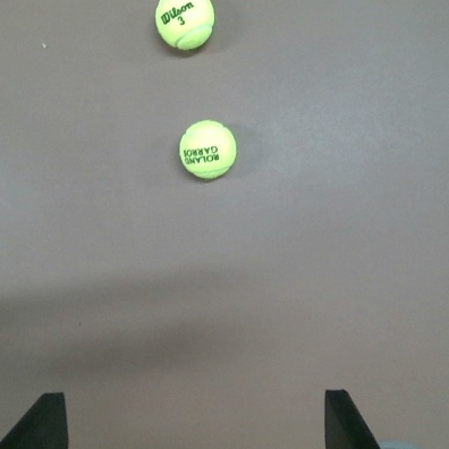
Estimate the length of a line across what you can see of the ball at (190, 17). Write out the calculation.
True size ≈ 6.6 cm
Endpoints: (155, 17), (213, 17)
Size in pixels = 213 - 155 = 58 px
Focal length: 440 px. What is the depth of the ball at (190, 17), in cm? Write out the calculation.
Distance from the camera = focal length * true size / size in pixels = 440 * 6.6 / 58 = 50.1 cm
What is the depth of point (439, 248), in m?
0.564
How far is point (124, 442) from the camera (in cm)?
59.9
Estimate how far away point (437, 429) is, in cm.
58.4
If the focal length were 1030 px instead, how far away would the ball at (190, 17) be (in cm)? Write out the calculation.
Distance from the camera = focal length * true size / size in pixels = 1030 * 6.6 / 58 = 117.2 cm
